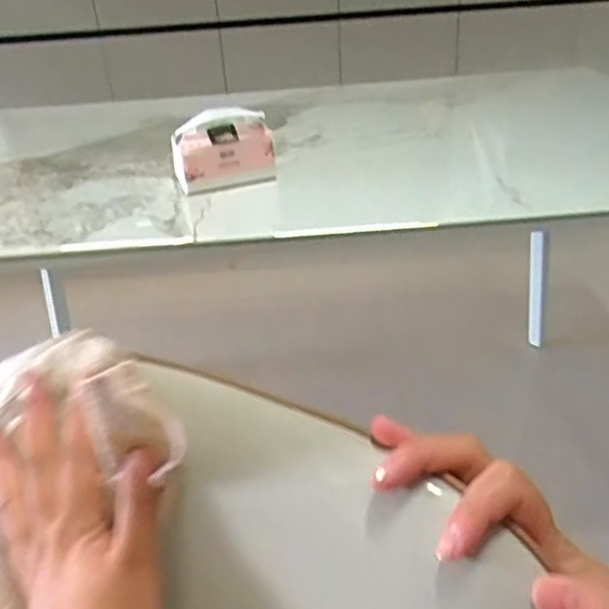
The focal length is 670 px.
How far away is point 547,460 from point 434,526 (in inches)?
57.48

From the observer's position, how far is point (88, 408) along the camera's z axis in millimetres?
353

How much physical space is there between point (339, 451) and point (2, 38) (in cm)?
251.3

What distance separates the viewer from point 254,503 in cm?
35.1

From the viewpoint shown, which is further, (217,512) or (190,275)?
(190,275)

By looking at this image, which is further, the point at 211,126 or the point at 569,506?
the point at 569,506

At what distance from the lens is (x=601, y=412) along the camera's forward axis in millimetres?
1659

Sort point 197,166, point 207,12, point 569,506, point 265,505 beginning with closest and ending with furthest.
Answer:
point 265,505 < point 197,166 < point 569,506 < point 207,12

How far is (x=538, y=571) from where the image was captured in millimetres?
284

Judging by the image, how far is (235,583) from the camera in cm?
36.1

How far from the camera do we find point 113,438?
0.362m

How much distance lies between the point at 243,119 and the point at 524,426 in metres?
1.084

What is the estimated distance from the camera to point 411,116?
1.296m

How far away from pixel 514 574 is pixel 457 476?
50 mm

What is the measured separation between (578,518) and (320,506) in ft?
4.775

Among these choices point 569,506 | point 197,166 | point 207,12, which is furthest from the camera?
point 207,12

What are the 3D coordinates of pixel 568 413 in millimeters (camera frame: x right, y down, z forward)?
(661, 273, 1670)

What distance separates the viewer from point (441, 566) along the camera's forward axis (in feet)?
0.954

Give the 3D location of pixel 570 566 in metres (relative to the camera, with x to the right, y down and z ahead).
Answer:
(0.119, 0.117, 0.300)

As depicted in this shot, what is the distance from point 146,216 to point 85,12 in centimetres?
170.5

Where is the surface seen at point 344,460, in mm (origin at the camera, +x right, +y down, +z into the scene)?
(20, 79, 338)

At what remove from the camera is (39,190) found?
1.062 meters

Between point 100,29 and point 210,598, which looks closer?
point 210,598
